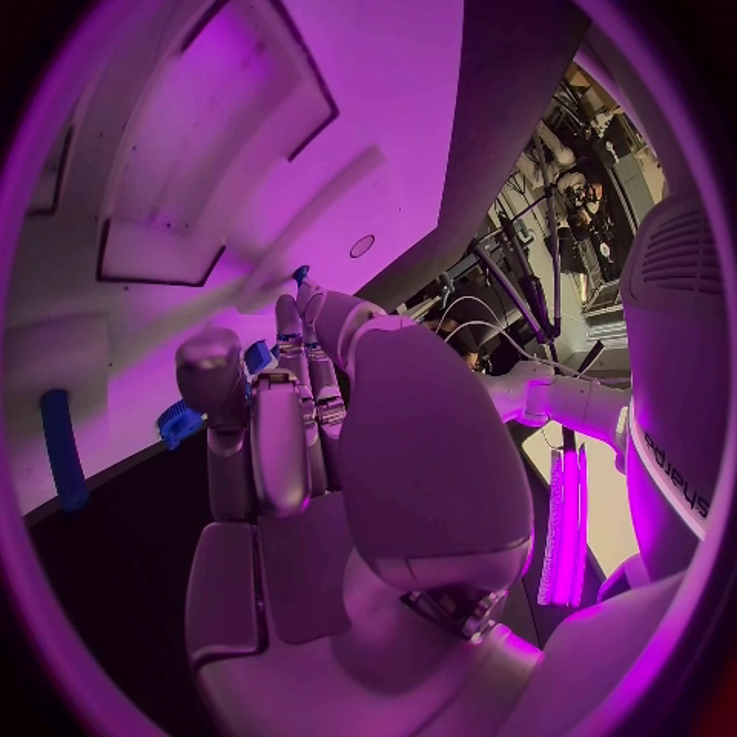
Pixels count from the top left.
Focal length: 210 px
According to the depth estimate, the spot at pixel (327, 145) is 6.4 cm from the camera.
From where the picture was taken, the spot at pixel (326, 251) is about 12.3 cm away.
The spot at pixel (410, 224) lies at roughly 17.5 cm from the camera.
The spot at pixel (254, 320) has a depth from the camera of 14.0 cm.
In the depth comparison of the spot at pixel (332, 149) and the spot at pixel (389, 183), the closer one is the spot at pixel (332, 149).
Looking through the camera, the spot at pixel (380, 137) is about 7.3 cm away.
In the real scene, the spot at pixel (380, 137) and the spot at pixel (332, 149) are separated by 2.5 cm, point to point.
